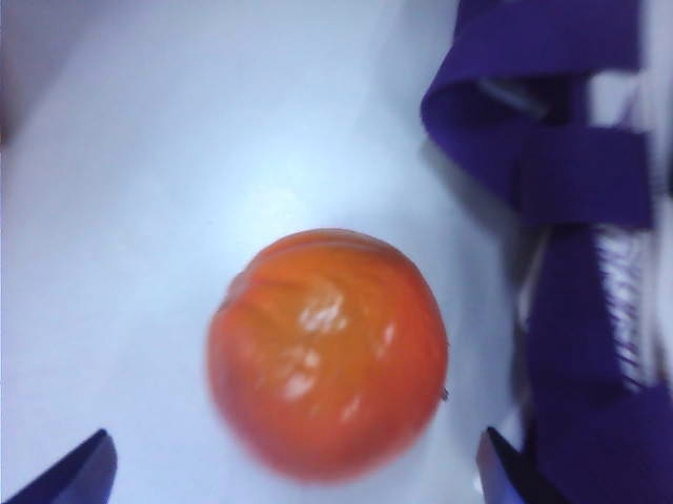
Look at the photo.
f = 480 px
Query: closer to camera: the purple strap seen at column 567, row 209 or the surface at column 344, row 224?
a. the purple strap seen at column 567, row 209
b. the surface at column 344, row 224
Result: a. the purple strap seen at column 567, row 209
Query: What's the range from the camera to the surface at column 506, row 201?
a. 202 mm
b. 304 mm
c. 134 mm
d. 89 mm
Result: a. 202 mm
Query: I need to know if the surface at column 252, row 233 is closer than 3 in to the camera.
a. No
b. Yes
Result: a. No
